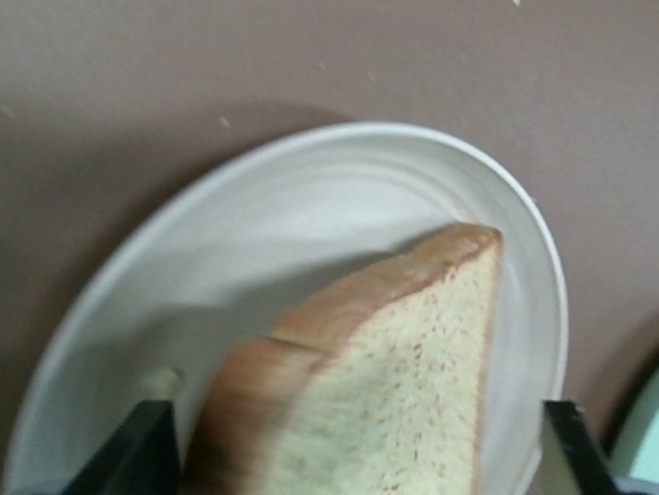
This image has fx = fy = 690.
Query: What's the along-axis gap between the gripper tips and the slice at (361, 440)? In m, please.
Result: about 0.02 meters
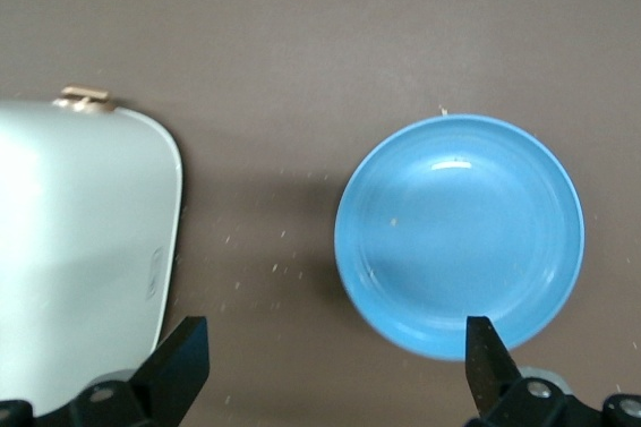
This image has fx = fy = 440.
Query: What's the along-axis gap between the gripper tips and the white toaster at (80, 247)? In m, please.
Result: about 0.07 meters
